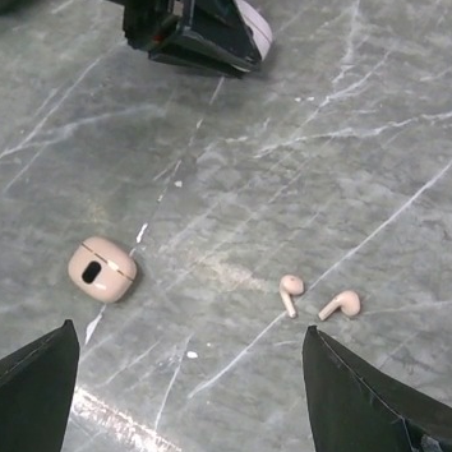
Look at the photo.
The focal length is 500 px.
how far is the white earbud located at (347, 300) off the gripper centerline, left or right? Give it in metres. That's 0.107 m to the right.
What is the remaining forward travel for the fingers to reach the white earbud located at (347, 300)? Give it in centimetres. 14.0 cm along the approach axis.
